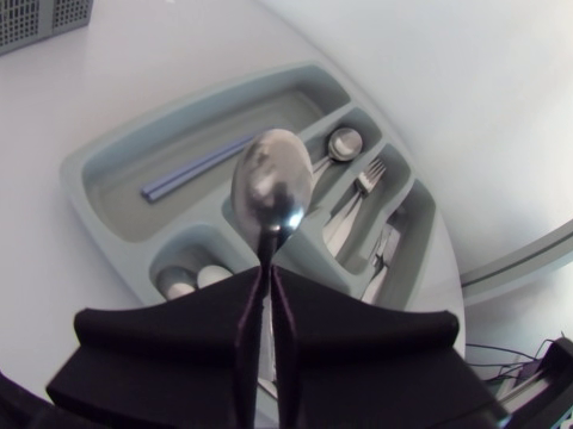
<question>Which of the spoon at pixel (272, 197) or pixel (408, 36) is the shorter distance from the camera? Answer in a sentence.</question>
<answer>The spoon at pixel (272, 197) sits closer.</answer>
<question>Estimate how far from the lens the grey drawer tray at pixel (97, 161) is. Measure in cm. Tell me briefly.</question>
<answer>Close to 15.4 cm.</answer>
<question>What distance is pixel (179, 129) from the camera at in cm? Tell me briefly.</question>
<answer>Roughly 22.0 cm.</answer>
<question>Pixel (482, 311) is how far from the camera in cm? Answer in a sentence.</question>
<answer>That's 61.8 cm.</answer>
<question>What's the 3D distance pixel (179, 129) to the spoon at pixel (272, 197) in cm? Tell me briefly.</question>
<answer>Roughly 17.9 cm in a straight line.</answer>
<question>Depth estimate for pixel (74, 299), please. Measure in cm. Answer in a sentence.</question>
<answer>The depth is 13.4 cm.</answer>
<question>distance from camera to pixel (134, 86) in cm? Tell me briefly.</question>
<answer>22.9 cm or so.</answer>
